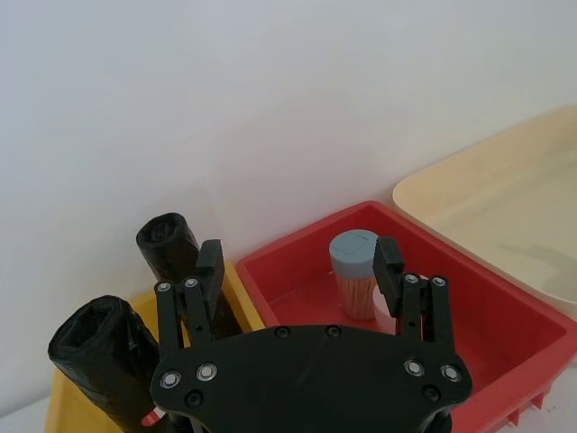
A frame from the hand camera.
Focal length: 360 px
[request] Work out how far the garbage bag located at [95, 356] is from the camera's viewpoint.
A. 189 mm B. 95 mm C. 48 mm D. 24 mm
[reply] A. 189 mm
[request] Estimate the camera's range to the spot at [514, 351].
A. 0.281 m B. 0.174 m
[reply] A. 0.281 m
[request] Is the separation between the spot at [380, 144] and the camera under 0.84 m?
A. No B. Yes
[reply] B. Yes
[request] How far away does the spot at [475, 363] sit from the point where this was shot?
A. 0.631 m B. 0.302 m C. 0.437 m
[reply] B. 0.302 m
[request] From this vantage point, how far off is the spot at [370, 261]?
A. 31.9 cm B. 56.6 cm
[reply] A. 31.9 cm
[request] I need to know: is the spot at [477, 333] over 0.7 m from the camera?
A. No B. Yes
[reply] A. No
